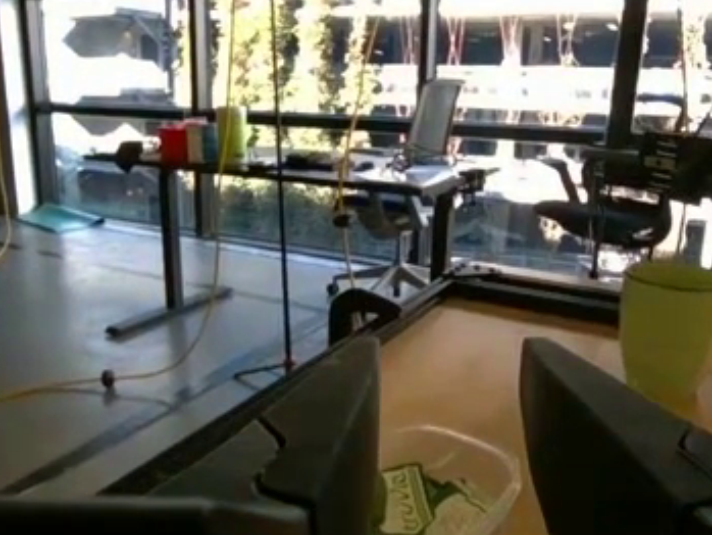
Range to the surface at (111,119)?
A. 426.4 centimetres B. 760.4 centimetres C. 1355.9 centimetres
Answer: A
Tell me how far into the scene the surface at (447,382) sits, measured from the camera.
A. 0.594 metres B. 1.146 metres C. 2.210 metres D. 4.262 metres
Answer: A
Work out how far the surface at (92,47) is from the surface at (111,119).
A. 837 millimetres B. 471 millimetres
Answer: B
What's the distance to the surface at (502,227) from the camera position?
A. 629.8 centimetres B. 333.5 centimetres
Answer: B
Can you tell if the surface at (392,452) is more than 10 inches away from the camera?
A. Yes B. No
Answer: A
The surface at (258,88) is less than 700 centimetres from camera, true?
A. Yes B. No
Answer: A
